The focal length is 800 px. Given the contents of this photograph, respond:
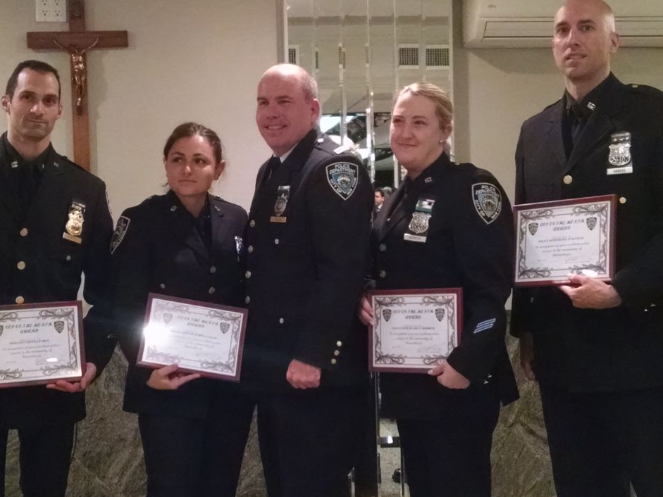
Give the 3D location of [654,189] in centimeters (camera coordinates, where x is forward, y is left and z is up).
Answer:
(212, -81, 15)

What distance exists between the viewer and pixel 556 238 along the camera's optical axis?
82.0 inches

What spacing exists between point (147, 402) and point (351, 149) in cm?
91

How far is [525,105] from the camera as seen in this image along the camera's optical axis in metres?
3.57

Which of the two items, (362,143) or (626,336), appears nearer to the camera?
(626,336)

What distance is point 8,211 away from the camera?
7.15ft

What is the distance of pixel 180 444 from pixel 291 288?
54 cm

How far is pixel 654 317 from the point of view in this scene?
6.93 ft

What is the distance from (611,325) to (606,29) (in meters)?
0.77

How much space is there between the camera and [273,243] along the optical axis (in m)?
2.18

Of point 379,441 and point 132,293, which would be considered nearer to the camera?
point 132,293

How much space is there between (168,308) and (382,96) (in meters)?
1.61

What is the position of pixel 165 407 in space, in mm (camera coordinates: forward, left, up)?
(2215, 464, -444)

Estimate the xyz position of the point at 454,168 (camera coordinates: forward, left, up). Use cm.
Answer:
(219, -33, 21)

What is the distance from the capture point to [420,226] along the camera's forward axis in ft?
7.08

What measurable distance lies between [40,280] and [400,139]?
107 centimetres

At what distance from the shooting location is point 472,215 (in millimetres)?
2119

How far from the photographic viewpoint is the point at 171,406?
7.27ft

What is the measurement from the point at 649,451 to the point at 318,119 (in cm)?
122

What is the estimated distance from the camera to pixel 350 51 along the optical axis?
3392mm
